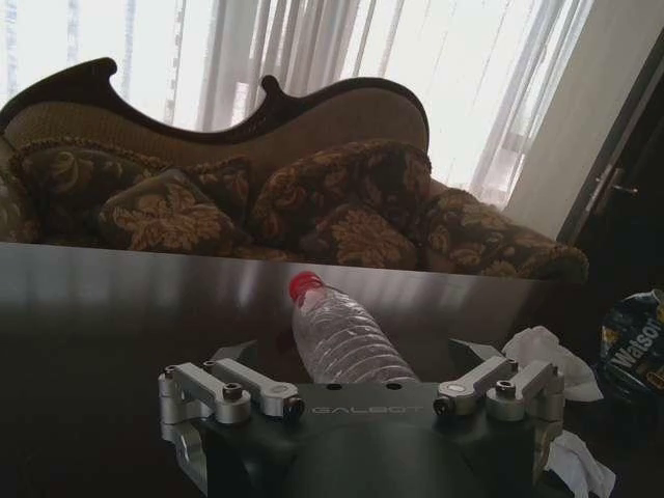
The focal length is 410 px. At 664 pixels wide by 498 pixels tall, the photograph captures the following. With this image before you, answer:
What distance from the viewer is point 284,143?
5.370 ft

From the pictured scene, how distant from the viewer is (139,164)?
1.321 m

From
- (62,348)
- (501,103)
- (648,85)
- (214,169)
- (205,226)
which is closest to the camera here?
(62,348)

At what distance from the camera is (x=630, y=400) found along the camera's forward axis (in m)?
0.421

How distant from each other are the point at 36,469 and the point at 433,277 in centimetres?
48.0

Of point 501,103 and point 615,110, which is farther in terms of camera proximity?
point 501,103

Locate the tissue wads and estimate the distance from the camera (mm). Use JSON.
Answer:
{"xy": [546, 352], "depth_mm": 395}

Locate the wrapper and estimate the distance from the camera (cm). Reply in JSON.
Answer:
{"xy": [635, 343], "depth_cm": 44.5}

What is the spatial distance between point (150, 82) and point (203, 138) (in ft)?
2.076

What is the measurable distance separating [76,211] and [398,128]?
126.7 centimetres

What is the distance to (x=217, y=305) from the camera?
378 mm

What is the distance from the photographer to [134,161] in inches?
51.83

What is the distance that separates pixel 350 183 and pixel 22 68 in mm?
1472

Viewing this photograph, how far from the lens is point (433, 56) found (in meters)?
2.410

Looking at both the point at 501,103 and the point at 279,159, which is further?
the point at 501,103

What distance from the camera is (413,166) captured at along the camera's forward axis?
5.343ft

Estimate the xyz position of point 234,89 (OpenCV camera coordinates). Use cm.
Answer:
(-50.4, -83.3, 207.0)

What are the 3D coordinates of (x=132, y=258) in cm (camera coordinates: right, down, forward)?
(-20.6, 0.5, 41.5)

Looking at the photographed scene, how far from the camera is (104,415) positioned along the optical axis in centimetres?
22.9
